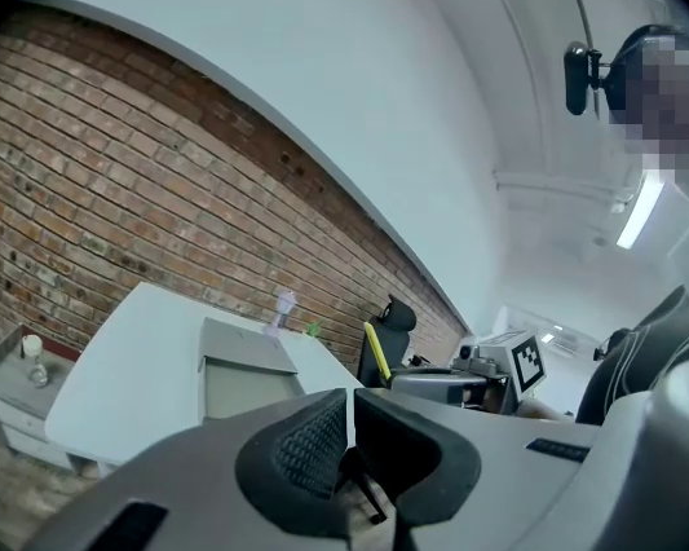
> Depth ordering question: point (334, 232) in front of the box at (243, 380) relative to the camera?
no
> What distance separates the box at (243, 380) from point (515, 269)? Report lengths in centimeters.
around 365.8 cm
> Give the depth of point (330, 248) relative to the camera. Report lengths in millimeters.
around 882 mm
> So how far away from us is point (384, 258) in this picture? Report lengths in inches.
around 43.6 in
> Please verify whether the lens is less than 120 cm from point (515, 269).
no
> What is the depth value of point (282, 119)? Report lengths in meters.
around 0.522 m
